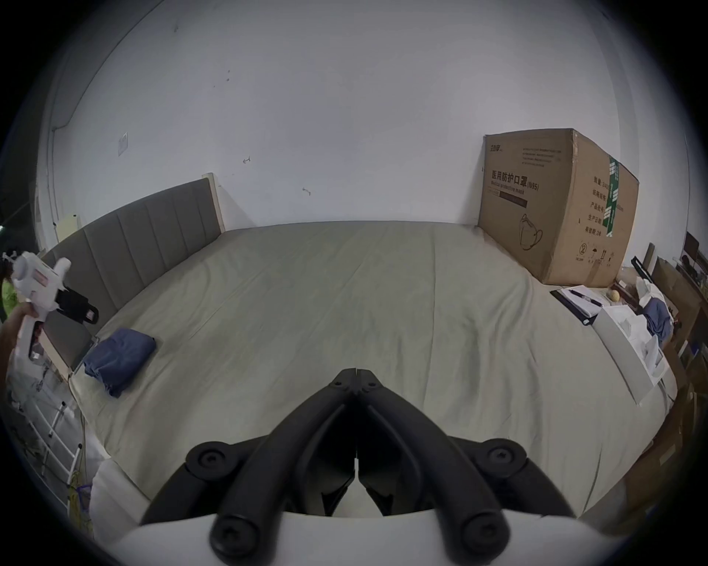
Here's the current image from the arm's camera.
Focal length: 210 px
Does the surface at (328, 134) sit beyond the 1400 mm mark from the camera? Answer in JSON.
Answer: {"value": false}
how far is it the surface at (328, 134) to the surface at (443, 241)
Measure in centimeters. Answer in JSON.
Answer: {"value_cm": 73.8}
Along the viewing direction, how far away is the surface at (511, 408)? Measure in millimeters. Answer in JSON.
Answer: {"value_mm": 219}
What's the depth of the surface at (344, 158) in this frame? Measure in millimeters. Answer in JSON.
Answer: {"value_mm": 911}
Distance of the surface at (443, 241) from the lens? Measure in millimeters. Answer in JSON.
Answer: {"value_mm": 770}
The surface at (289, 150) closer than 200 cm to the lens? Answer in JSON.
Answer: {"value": true}
